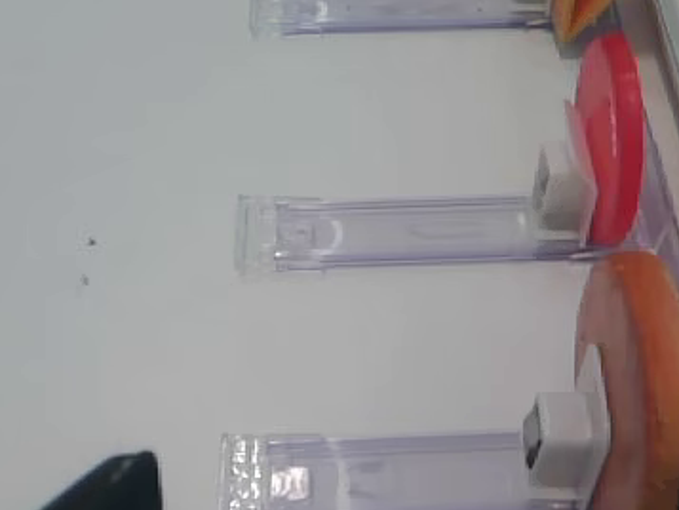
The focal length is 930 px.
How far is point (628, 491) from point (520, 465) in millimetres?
70

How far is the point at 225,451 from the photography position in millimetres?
329

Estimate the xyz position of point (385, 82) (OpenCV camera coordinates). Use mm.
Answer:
(21, -79, 427)

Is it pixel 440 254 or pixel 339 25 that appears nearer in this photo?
pixel 440 254

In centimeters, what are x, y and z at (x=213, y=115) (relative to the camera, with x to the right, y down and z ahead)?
(-5.4, -6.1, 41.3)

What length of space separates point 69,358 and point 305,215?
0.10 metres

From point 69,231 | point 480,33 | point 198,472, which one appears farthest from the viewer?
point 480,33

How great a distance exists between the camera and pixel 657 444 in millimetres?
239

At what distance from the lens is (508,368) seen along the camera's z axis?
1.136 feet

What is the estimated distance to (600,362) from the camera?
0.28 meters

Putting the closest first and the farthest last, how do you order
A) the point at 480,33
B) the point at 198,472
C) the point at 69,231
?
the point at 198,472, the point at 69,231, the point at 480,33

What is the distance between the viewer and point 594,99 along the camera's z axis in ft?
1.14

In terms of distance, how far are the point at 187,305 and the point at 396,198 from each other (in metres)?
0.10

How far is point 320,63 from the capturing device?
1.417ft

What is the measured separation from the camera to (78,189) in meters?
0.39

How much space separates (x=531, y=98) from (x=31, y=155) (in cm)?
21.8

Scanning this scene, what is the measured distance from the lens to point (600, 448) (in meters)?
0.27

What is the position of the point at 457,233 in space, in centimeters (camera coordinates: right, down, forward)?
(4.8, -0.9, 37.8)

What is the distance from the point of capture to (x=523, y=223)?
0.38 meters

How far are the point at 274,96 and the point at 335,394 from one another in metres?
0.15

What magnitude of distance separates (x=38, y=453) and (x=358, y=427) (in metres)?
0.11

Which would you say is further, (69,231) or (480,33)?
(480,33)

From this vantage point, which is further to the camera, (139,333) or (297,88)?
(297,88)
